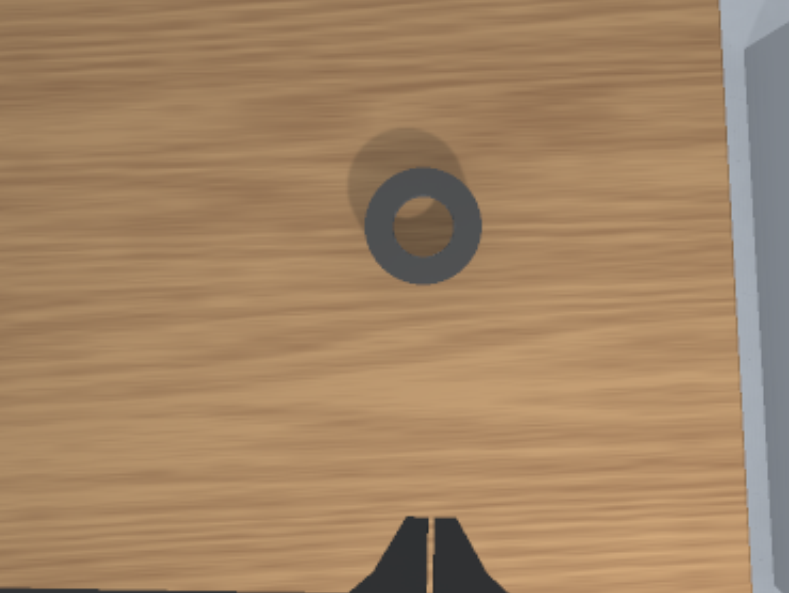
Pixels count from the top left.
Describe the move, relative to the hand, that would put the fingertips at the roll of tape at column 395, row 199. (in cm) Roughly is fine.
2 left; 5 up; 24 forward
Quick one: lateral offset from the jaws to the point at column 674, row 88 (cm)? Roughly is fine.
13 right
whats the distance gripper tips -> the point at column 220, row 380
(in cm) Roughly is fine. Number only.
27
